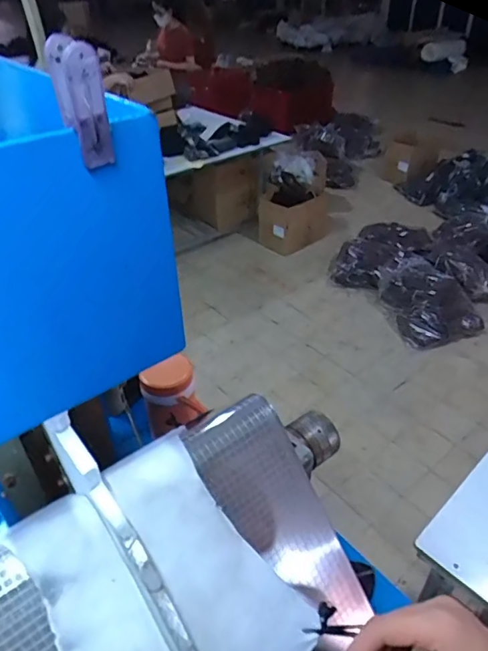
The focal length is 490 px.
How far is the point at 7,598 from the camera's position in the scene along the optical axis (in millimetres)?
479

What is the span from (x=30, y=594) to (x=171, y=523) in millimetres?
153

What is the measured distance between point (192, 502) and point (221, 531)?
0.05 m

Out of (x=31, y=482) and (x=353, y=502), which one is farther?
(x=353, y=502)

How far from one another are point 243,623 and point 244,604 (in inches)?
0.79

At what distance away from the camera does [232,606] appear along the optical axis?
1.866 ft

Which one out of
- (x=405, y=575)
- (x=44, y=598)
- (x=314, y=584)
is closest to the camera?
(x=44, y=598)

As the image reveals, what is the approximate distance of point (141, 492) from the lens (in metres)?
0.55

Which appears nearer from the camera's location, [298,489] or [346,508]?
[298,489]

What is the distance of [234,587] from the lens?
0.57 metres

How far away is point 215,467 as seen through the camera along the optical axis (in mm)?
606

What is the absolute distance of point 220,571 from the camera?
570 millimetres

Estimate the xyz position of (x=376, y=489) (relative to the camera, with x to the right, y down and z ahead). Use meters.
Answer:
(0.590, 0.733, 2.178)

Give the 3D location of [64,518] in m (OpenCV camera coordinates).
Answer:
(-0.191, 0.206, 0.520)

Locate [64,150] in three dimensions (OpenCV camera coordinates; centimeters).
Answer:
(-10.5, -10.3, 28.6)

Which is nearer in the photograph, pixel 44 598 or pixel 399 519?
pixel 44 598

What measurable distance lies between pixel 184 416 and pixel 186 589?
0.48 meters

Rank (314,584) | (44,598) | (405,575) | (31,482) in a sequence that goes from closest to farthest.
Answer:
(44,598) < (314,584) < (31,482) < (405,575)

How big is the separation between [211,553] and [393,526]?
1757 mm

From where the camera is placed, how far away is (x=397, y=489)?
219.9cm

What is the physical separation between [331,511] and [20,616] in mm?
1756

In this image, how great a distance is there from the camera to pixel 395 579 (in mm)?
1970

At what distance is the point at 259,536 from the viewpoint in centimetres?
61.5
